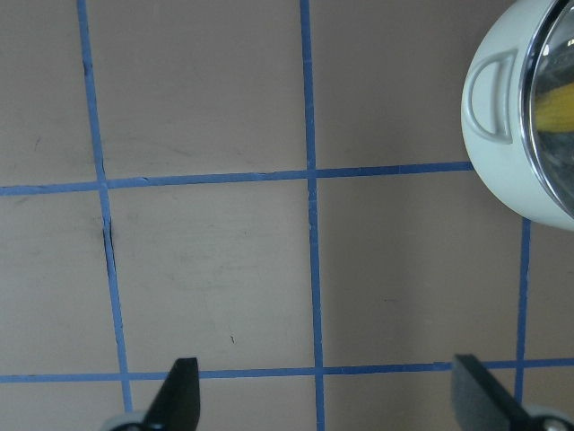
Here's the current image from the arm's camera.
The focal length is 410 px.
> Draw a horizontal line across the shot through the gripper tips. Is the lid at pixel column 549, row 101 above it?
yes
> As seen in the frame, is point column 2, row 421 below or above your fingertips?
below
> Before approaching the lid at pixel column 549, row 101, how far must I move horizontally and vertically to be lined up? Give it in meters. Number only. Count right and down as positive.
+0.222, -0.139
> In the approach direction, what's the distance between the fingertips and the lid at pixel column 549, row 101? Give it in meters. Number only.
0.227
